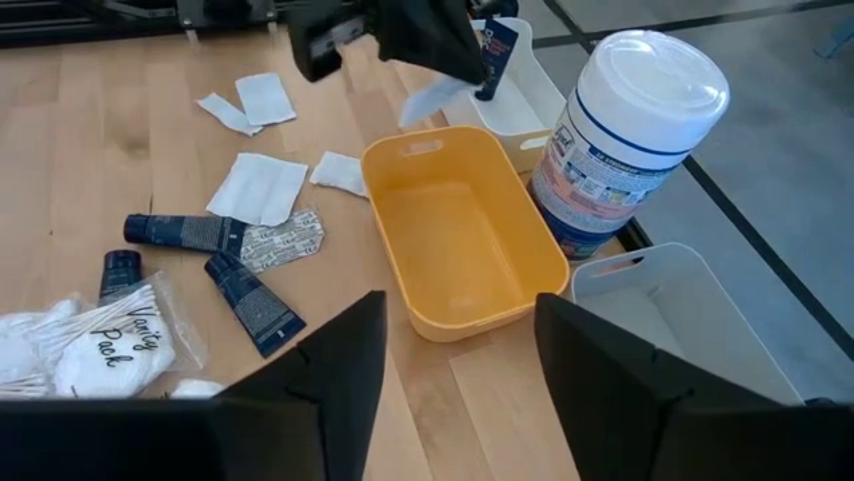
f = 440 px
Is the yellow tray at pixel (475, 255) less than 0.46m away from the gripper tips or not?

Yes.

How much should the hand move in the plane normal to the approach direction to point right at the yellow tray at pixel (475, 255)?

0.042m right / 0.124m down.

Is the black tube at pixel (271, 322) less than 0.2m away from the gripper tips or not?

No.

